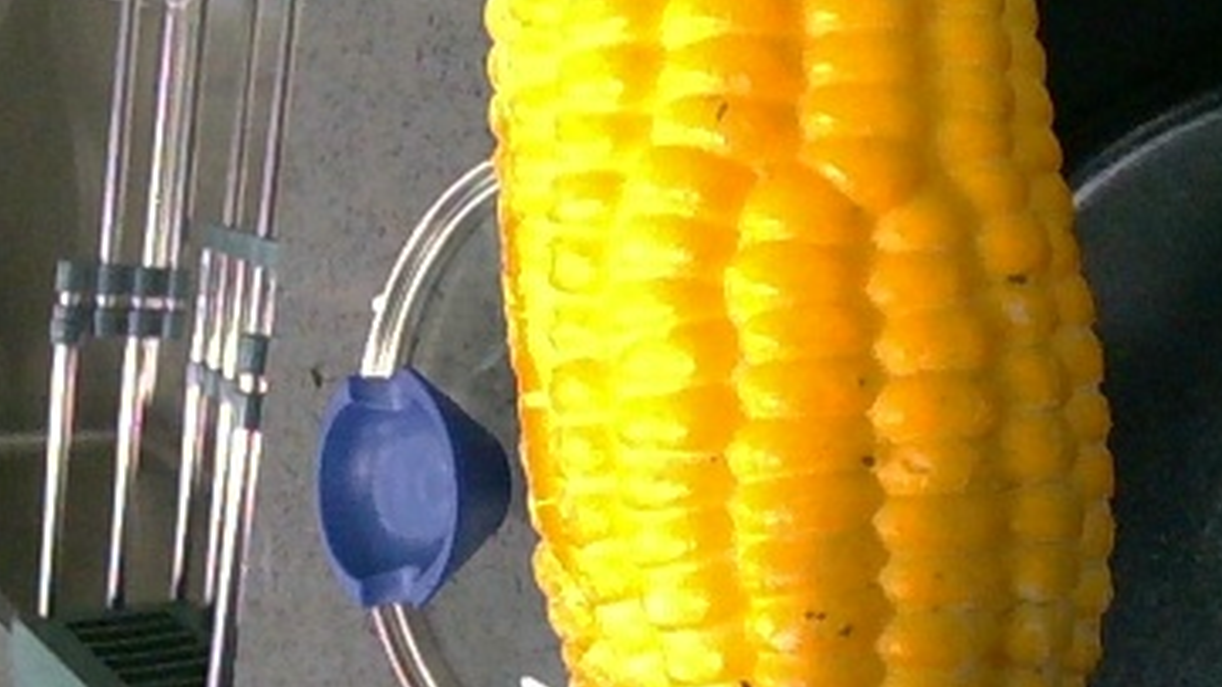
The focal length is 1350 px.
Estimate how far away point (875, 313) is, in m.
0.087
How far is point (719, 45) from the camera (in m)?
0.090
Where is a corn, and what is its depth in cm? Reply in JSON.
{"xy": [814, 414], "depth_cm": 8.6}
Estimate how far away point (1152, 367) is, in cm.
23.1
